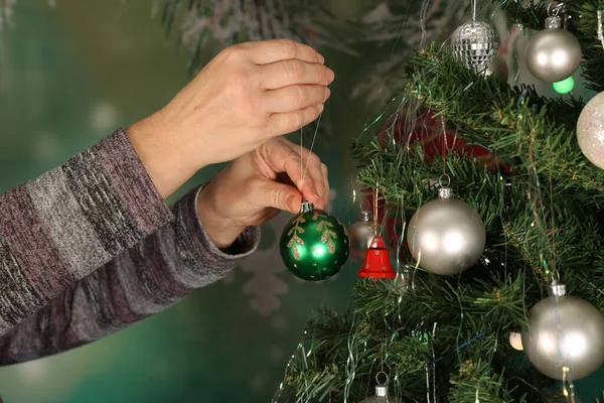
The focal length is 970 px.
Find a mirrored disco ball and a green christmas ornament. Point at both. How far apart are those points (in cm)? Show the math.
Mirrored disco ball: pixel (475, 44), depth: about 70.8 cm
Green christmas ornament: pixel (314, 244), depth: about 77.5 cm
Difference across the image: about 18.9 cm
Depth difference = 77.5 - 70.8 = 6.7 cm
Straight-line distance = sqrt(difference across the image^2 + depth difference^2) = sqrt(18.9^2 + 6.7^2) = 20.1 cm
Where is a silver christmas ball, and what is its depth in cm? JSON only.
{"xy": [446, 235], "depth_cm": 65.6}
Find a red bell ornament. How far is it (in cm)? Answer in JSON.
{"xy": [376, 261], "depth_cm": 75.3}
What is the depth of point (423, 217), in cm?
67.0
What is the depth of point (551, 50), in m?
0.66
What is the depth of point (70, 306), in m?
1.04
